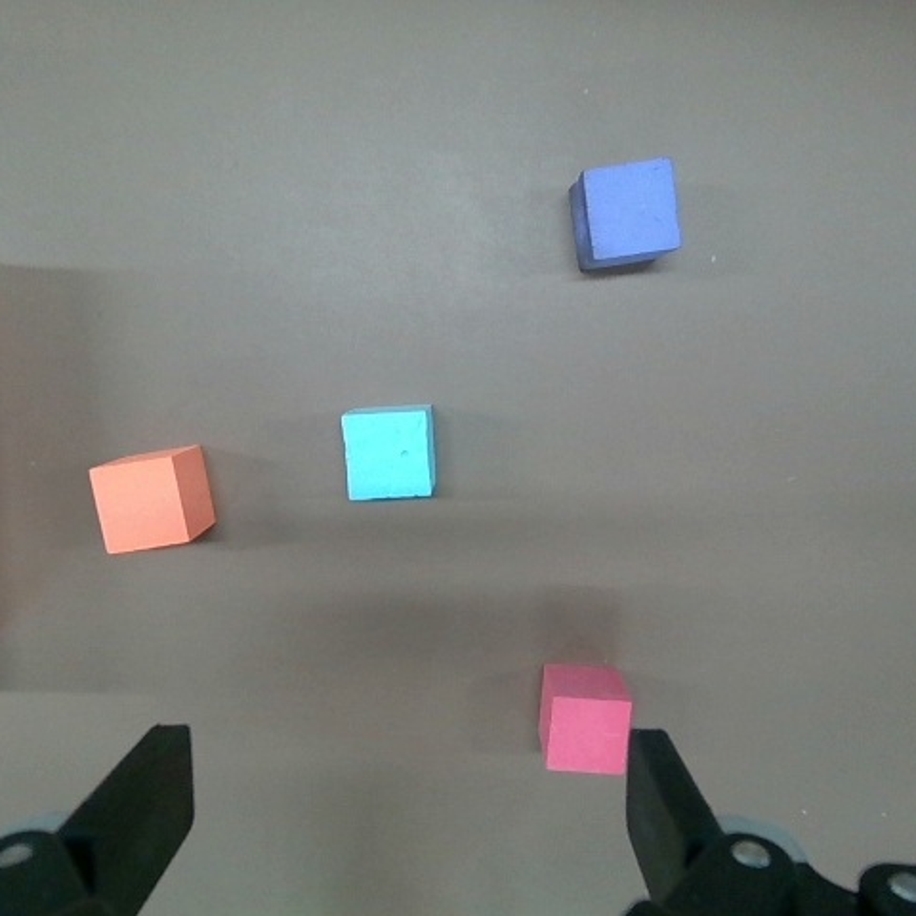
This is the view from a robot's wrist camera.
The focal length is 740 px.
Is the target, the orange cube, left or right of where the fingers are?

I'm going with left.

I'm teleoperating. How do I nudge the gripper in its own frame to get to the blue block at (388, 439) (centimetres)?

3.9 centimetres to the left, 5.0 centimetres up and 34.6 centimetres forward.

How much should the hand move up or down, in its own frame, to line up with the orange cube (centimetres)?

That's 1.0 centimetres up, gripper frame.

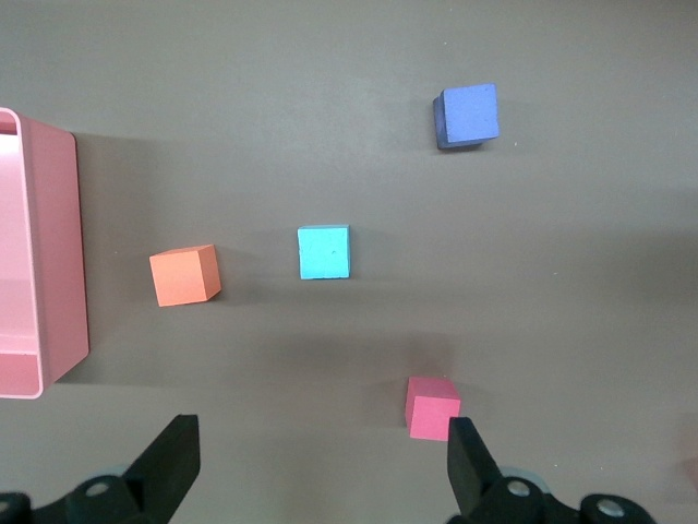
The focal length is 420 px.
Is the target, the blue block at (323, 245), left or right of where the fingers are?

I'm going with left.

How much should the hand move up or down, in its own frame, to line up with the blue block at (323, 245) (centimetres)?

That's 5.8 centimetres up, gripper frame.

